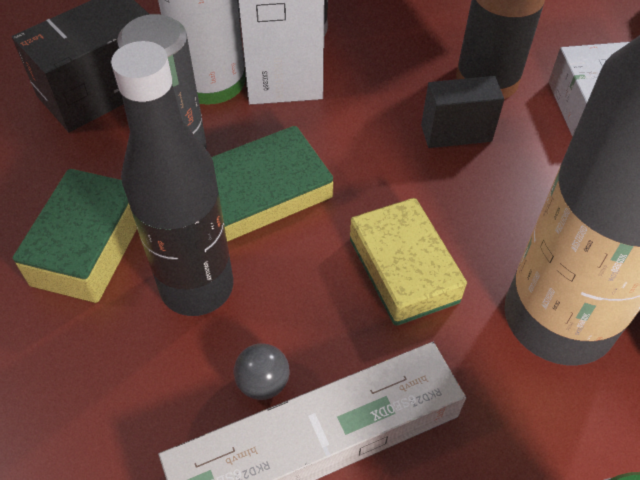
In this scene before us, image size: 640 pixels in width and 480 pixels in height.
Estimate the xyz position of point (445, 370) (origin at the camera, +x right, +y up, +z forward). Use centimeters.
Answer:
(8.7, -9.0, 49.9)

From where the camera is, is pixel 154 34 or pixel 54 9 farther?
pixel 54 9

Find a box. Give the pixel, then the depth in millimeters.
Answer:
[77, 59], 629 millimeters

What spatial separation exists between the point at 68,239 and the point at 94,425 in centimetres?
14.3

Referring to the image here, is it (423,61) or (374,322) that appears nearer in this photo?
(374,322)

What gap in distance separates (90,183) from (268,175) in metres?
0.146

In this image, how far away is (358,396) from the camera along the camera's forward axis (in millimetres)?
487

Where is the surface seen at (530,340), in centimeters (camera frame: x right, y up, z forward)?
(15.7, -7.5, 53.9)

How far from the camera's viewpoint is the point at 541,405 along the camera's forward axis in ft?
1.716

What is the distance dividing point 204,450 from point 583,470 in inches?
10.18

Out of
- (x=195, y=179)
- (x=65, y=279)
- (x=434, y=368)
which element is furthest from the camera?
(x=65, y=279)

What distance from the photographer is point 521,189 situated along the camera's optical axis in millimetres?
640

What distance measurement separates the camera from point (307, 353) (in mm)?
546

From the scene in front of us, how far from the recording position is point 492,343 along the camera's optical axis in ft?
1.810

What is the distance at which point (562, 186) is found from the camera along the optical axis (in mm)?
436

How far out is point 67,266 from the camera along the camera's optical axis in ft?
1.777

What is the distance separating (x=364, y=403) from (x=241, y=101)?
0.345 meters

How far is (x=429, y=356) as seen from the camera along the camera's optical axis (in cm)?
50.5
